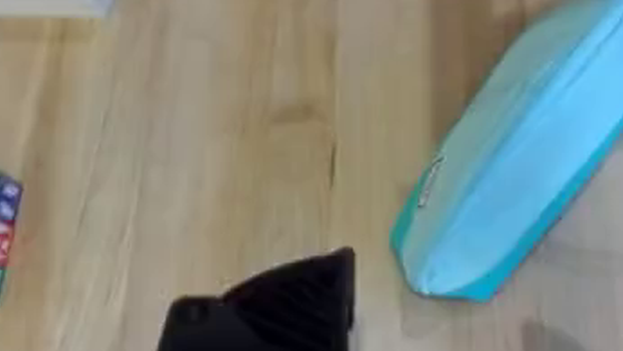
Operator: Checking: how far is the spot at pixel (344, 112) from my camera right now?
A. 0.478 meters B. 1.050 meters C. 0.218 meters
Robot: A. 0.478 meters
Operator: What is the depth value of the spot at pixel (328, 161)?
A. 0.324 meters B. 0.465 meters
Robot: B. 0.465 meters
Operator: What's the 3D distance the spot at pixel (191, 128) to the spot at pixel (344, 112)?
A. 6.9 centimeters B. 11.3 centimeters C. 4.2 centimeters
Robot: B. 11.3 centimeters
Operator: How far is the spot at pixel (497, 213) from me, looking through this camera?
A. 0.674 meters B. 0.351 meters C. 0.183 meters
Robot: B. 0.351 meters
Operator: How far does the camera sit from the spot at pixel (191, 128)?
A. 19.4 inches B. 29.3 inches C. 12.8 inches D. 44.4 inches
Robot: A. 19.4 inches
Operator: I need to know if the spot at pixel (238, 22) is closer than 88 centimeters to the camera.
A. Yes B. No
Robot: A. Yes
